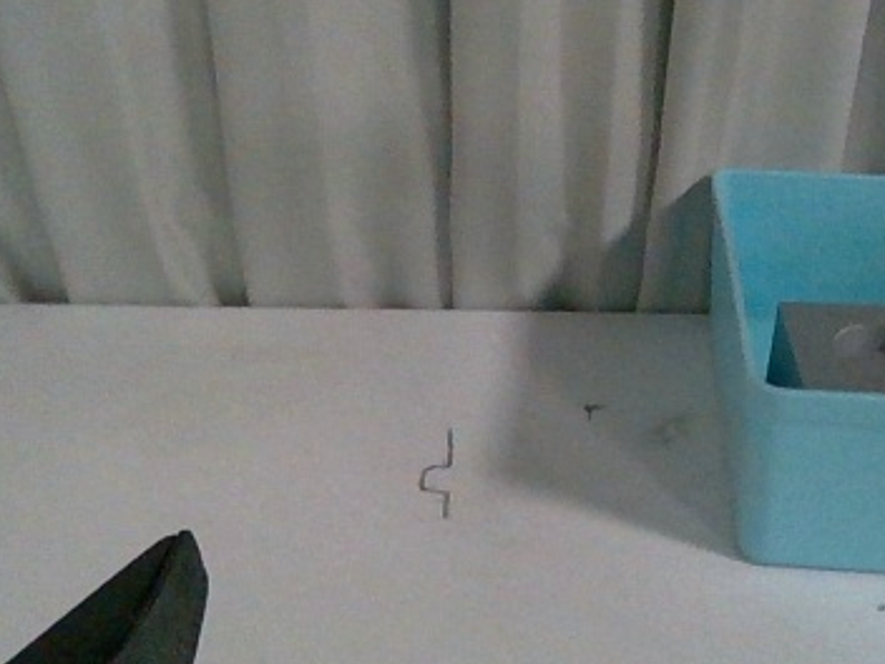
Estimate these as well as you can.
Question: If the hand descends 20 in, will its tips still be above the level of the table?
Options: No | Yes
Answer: No

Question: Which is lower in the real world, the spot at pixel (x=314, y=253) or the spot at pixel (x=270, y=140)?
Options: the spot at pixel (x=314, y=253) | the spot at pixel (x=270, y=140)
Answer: the spot at pixel (x=314, y=253)

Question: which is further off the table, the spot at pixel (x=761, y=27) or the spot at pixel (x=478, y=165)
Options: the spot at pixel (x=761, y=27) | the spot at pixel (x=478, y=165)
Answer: the spot at pixel (x=761, y=27)

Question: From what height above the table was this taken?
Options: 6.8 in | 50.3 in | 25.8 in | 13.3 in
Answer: 13.3 in

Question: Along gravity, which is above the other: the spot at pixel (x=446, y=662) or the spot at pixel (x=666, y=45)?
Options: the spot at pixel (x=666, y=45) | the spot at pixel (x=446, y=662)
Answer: the spot at pixel (x=666, y=45)

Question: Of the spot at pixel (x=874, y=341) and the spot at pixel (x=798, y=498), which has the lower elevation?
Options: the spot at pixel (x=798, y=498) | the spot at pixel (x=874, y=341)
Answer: the spot at pixel (x=798, y=498)

